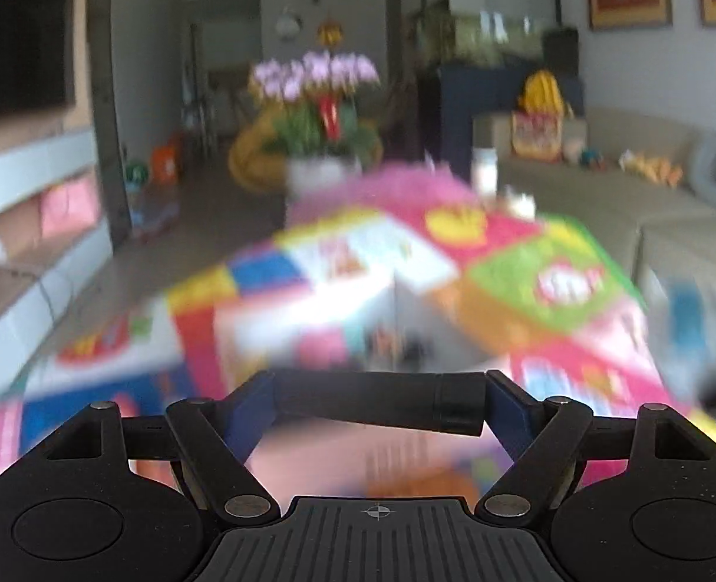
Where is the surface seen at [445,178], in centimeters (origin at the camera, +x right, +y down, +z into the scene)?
(19.1, -24.6, 93.6)

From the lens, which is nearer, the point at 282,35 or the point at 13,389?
the point at 13,389

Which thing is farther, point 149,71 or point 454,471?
point 149,71

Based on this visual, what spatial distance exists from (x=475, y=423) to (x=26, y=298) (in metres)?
1.710

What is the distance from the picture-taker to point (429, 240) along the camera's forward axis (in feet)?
2.235

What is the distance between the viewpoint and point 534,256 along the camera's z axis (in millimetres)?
632

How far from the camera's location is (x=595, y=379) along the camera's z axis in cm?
39.3

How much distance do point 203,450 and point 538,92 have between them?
250.5cm

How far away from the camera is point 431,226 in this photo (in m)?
0.715

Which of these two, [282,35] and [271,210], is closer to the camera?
[271,210]

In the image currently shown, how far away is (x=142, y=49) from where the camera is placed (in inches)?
132.14

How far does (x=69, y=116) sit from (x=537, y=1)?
9.863 feet

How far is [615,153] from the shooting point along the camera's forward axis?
6.195 feet

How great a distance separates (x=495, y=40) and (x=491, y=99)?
1.904 feet

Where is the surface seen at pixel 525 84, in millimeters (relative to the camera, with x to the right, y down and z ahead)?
(944, -1166, 2170)

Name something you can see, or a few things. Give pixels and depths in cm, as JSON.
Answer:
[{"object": "black cylinder", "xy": [376, 401], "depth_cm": 13.2}, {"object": "flower pot", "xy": [317, 117], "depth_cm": 127.2}, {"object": "colourful mat", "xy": [541, 288], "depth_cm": 56.8}]

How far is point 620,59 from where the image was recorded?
185.5cm

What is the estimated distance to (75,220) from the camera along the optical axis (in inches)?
74.17
